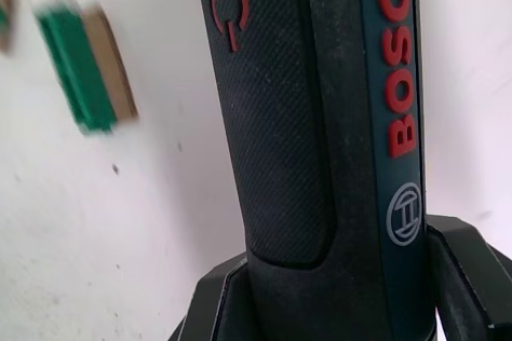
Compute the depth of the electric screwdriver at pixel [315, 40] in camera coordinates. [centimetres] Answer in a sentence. The estimated depth of the electric screwdriver at pixel [315, 40] from the camera is 6 centimetres.
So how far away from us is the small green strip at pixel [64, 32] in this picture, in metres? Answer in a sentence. The depth of the small green strip at pixel [64, 32] is 0.15 metres.
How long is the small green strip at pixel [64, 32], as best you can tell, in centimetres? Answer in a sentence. The real-world length of the small green strip at pixel [64, 32] comes to approximately 4 centimetres.
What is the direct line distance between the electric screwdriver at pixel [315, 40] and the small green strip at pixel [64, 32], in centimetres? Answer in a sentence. The distance separating the electric screwdriver at pixel [315, 40] and the small green strip at pixel [64, 32] is roughly 13 centimetres.
